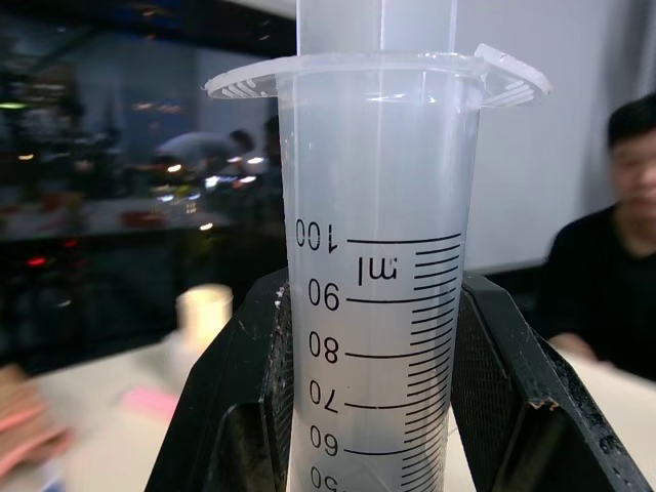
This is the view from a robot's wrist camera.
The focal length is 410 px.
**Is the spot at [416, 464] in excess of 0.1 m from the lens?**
no

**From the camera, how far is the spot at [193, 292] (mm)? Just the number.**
532

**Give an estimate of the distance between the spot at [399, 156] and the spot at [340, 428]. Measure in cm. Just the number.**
5.2

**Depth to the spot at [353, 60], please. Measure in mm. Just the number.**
63

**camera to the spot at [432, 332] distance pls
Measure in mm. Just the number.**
72

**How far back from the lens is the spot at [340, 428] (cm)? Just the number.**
7.7

